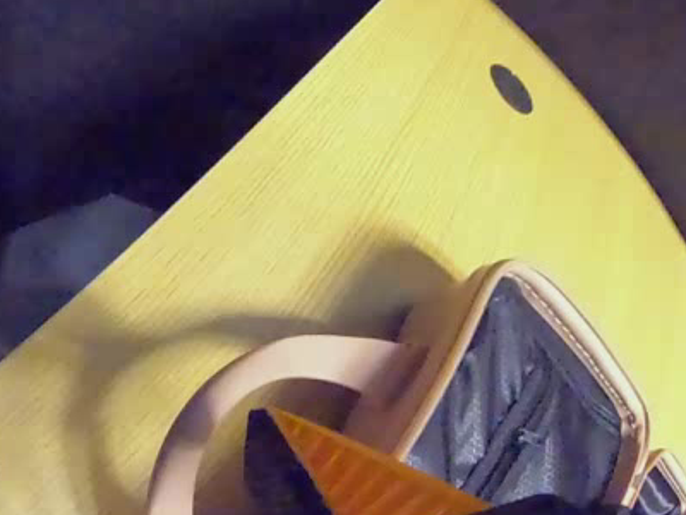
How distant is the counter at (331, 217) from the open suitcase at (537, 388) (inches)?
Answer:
Roughly 6.1 in
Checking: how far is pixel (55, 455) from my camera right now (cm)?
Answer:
Roughly 18.5 cm
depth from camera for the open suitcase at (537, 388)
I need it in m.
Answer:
Roughly 0.263 m
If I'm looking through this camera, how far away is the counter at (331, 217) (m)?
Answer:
Roughly 0.307 m
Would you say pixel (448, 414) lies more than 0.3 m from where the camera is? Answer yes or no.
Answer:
No
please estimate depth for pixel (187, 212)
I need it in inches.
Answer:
Roughly 10.1 in
